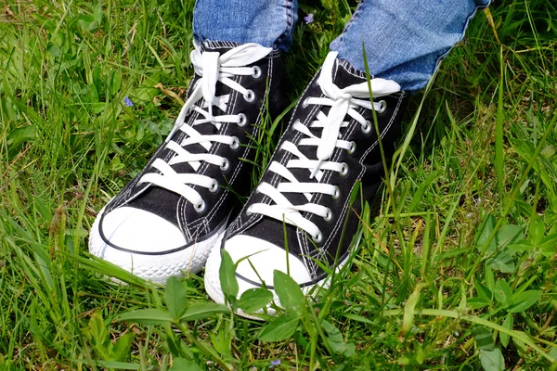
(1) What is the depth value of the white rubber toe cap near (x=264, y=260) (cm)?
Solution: approximately 75.1 cm
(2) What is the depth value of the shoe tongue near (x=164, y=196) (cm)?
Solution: approximately 78.8 cm
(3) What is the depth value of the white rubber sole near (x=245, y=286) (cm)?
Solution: approximately 73.5 cm
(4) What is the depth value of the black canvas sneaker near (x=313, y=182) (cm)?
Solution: approximately 79.6 cm
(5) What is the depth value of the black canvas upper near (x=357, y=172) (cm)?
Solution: approximately 81.4 cm
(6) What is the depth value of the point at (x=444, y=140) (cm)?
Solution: approximately 87.4 cm
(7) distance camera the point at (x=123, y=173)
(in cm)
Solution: approximately 87.8 cm
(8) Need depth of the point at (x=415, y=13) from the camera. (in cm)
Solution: approximately 76.6 cm
